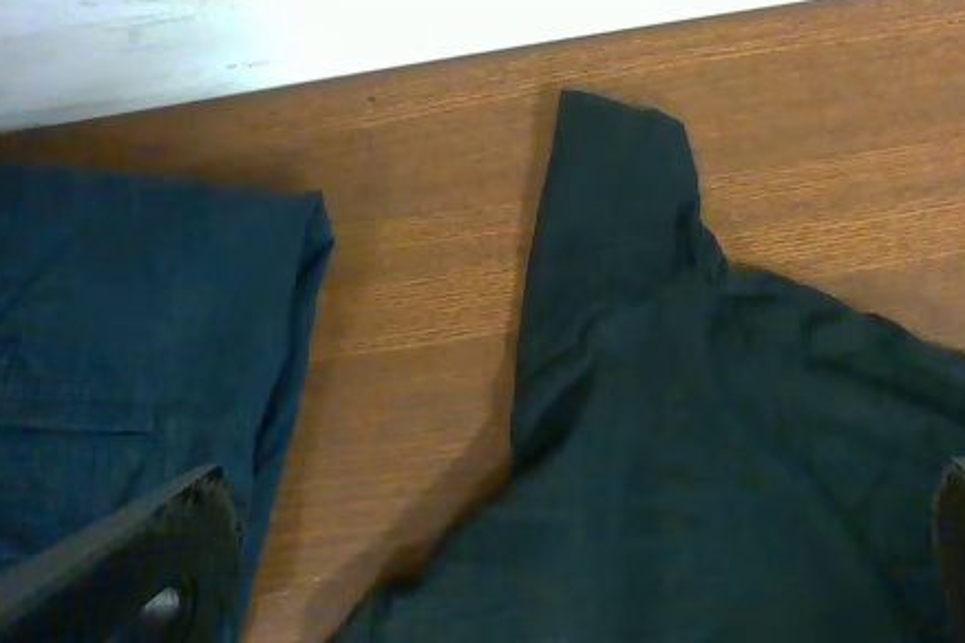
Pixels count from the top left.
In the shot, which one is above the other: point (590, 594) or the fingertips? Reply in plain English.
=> In the shot, the fingertips are above point (590, 594).
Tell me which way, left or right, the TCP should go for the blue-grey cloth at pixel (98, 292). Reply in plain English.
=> It's left for the blue-grey cloth at pixel (98, 292).
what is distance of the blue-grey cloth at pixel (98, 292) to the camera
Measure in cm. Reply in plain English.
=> Approximately 31.9 cm.
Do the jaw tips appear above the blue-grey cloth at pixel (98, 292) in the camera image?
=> No.
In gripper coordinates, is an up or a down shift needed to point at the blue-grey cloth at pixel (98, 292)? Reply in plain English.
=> You'd move down.
